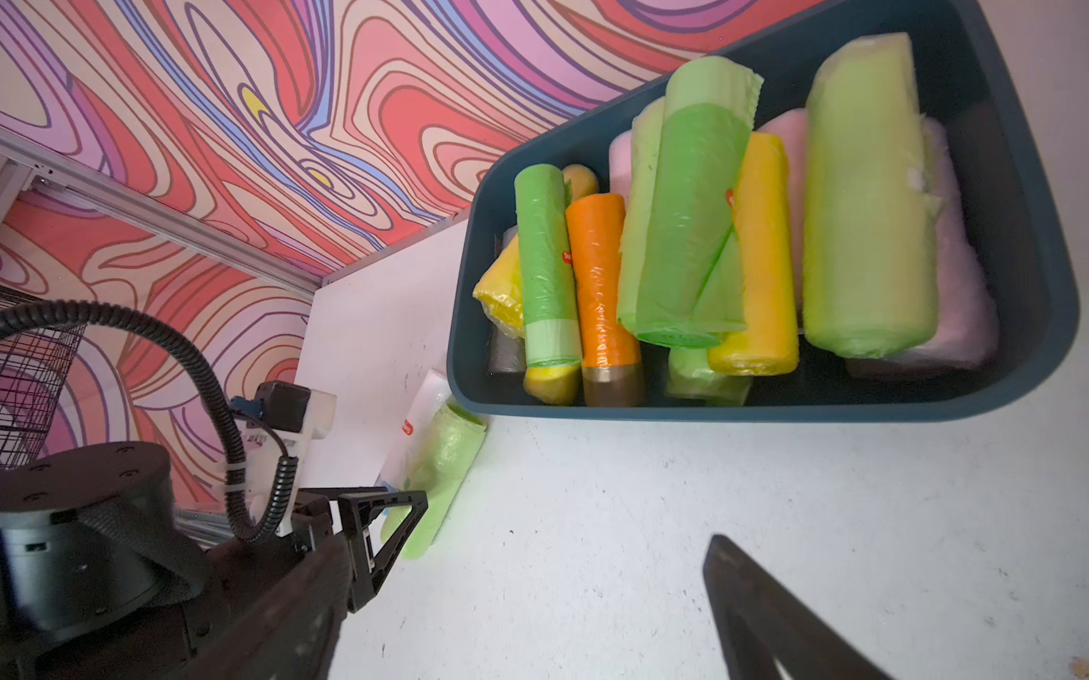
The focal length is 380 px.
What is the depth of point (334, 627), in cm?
8.7
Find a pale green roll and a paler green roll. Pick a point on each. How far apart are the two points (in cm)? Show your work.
Pale green roll: pixel (451, 442), depth ≈ 35.7 cm
Paler green roll: pixel (550, 313), depth ≈ 28.5 cm
Offset in the image plane ≈ 13.9 cm
Depth offset = 35.7 − 28.5 = 7.2 cm
Distance = √(offset in the image plane² + depth offset²) = √(13.9² + 7.2²) = 15.7 cm
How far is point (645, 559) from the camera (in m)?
0.28
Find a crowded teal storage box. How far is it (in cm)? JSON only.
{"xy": [966, 88], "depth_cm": 20.0}
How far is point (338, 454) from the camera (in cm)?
53.3
